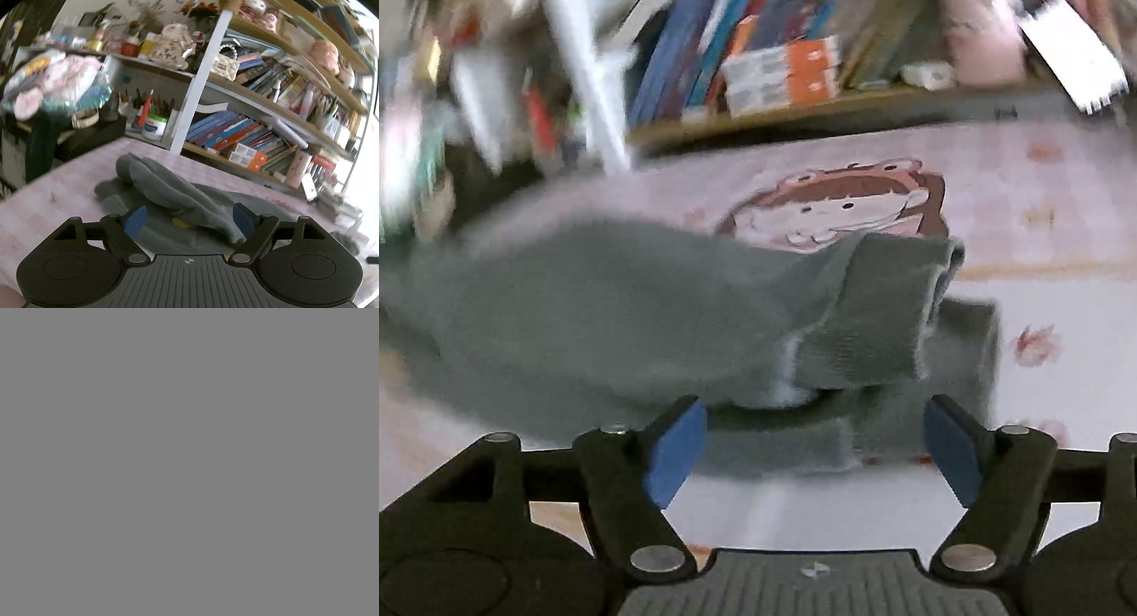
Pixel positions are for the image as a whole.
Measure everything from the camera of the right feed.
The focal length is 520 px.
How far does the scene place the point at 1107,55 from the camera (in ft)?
1.43

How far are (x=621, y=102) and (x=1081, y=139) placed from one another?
660 millimetres

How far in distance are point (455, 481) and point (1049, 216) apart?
1.167 feet

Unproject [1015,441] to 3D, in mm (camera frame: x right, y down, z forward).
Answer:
(45, 24, 84)

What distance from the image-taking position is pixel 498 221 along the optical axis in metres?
0.73

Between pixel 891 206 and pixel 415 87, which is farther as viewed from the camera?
pixel 415 87

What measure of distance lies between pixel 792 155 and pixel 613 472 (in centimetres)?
54.5

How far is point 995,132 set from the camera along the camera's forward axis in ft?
1.61

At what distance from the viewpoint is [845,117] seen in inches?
26.27

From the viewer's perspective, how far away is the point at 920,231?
1.135ft

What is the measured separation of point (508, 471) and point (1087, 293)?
271mm

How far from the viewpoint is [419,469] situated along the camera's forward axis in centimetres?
26.9

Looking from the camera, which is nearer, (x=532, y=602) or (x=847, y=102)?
(x=532, y=602)

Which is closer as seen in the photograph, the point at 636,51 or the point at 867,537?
the point at 867,537

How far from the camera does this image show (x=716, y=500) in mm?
207

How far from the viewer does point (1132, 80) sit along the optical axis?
41.7 centimetres

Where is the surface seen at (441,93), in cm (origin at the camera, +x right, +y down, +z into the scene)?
(-71.7, -45.5, 95.0)
